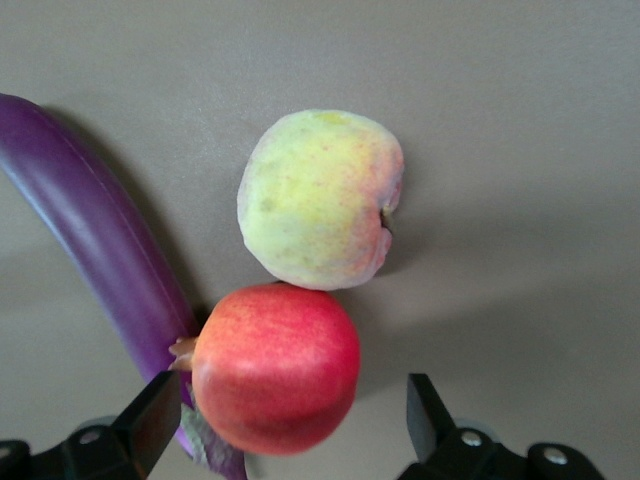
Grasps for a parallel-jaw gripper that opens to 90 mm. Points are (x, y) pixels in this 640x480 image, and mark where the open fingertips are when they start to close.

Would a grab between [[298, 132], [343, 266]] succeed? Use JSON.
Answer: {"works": false, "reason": "too_narrow"}

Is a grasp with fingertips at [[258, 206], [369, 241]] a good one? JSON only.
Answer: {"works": false, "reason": "too_narrow"}

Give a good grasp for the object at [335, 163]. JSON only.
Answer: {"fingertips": [[292, 93], [348, 301]]}

